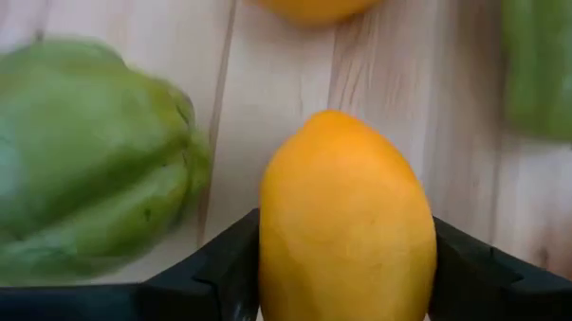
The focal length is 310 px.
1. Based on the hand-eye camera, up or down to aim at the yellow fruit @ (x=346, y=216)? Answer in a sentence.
The gripper, to aim squarely at the yellow fruit @ (x=346, y=216), must move in the image up.
